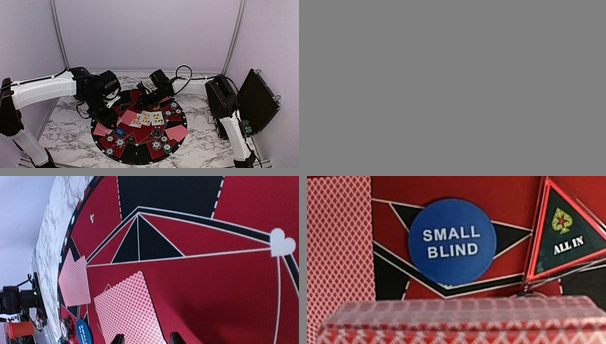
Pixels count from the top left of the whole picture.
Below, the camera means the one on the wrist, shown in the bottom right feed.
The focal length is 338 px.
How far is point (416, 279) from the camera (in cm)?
19.3
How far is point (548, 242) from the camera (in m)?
0.188
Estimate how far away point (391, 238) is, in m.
0.186
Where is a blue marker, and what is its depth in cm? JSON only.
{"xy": [453, 242], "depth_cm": 18.5}
